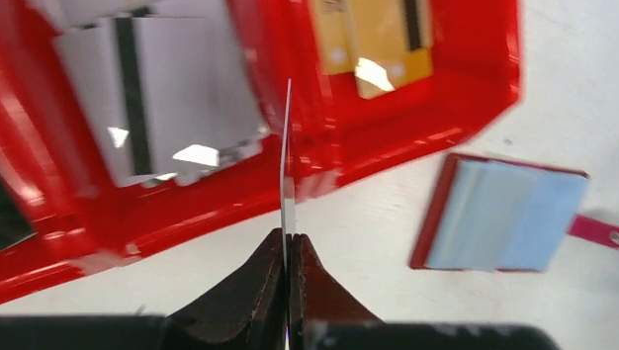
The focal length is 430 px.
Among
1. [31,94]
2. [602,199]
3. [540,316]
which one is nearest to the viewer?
[31,94]

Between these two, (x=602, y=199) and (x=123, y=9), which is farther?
(x=602, y=199)

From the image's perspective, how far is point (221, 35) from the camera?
0.236 meters

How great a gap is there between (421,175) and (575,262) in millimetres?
229

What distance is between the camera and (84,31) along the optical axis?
0.706 feet

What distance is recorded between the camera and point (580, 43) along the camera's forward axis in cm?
33.7

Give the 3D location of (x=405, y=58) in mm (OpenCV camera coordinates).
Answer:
(62, -74, 278)

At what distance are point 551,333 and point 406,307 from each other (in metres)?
0.207

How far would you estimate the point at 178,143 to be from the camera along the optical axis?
247mm

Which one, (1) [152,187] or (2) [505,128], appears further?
(2) [505,128]

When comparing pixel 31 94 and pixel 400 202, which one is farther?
pixel 400 202

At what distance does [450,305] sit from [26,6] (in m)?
0.389

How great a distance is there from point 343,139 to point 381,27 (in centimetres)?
7.3

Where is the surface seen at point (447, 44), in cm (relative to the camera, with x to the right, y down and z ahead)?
(8.6, -8.1, 27.1)

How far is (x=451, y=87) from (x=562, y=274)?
0.909 ft

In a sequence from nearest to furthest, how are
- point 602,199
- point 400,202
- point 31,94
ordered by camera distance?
1. point 31,94
2. point 400,202
3. point 602,199

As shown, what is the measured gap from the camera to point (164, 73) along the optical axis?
0.232 metres

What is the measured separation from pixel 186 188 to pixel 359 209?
5.20 inches

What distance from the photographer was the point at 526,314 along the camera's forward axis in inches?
17.34

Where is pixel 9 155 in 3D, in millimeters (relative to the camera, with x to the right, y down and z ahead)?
(-119, -8, 167)

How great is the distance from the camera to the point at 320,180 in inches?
8.86

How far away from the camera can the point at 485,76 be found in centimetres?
24.9

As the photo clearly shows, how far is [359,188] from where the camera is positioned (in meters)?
0.321
